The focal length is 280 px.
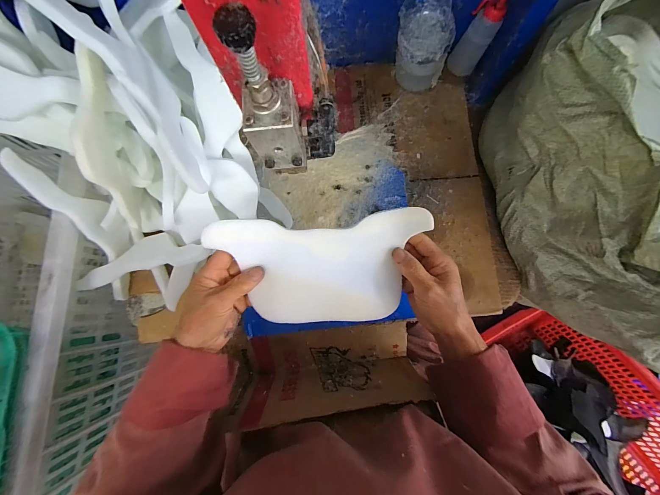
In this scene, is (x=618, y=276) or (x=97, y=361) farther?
(x=97, y=361)

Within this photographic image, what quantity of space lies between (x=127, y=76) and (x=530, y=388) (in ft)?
3.550

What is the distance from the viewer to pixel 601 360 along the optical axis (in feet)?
2.502

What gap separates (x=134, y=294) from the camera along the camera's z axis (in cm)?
49.5

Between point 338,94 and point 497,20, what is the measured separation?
0.274m

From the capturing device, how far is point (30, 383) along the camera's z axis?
0.358 meters

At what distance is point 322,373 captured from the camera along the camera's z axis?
1.603ft

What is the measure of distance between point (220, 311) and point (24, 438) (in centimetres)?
29.7

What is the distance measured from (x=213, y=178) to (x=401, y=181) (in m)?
0.310

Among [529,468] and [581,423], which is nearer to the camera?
[529,468]

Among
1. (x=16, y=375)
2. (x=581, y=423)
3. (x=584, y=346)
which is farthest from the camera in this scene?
(x=584, y=346)

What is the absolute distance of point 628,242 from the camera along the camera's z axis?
361 millimetres

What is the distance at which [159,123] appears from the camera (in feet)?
1.052

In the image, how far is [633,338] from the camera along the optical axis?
0.381m

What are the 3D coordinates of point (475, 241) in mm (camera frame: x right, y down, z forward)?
(249, -10, 484)

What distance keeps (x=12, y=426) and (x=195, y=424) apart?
0.749ft

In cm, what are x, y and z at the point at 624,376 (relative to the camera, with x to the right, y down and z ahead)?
(74.9, 32.9, 72.0)

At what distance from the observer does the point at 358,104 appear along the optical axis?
54.0 cm

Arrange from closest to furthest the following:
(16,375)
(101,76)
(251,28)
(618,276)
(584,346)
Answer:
(251,28), (101,76), (16,375), (618,276), (584,346)

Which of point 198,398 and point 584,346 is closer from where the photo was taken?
point 198,398

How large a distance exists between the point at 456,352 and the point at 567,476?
0.490ft

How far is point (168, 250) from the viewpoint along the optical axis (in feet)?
1.343

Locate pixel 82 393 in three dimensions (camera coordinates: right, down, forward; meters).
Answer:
(-0.392, 0.231, 0.450)
